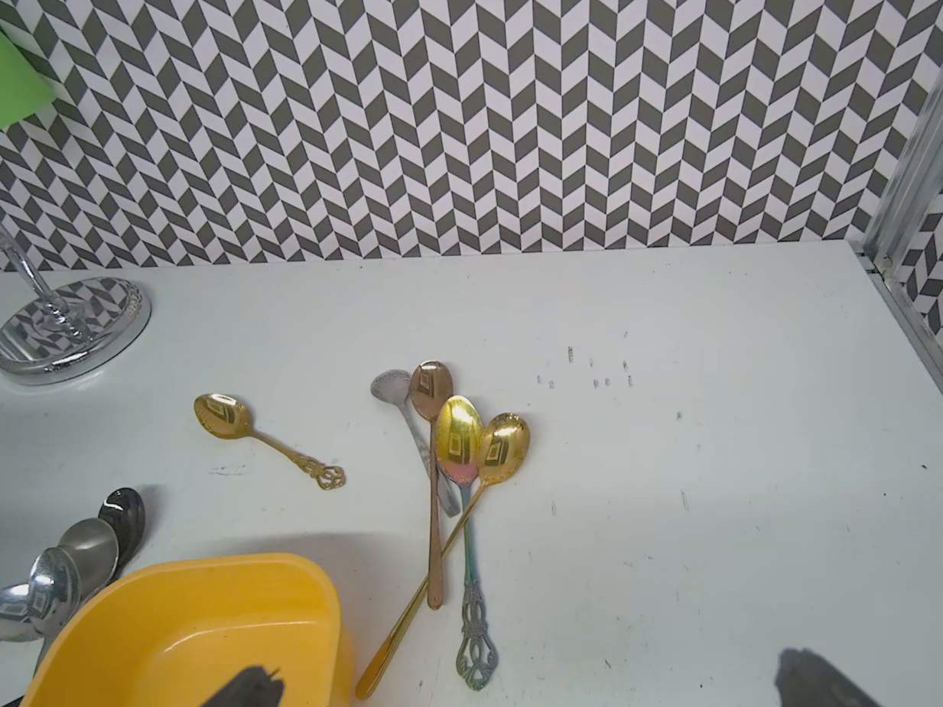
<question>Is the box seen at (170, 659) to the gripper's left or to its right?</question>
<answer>left</answer>
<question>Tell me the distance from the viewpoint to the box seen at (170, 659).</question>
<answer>333 mm</answer>
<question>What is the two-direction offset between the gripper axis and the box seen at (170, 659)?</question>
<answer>216 mm to the left; 210 mm down</answer>
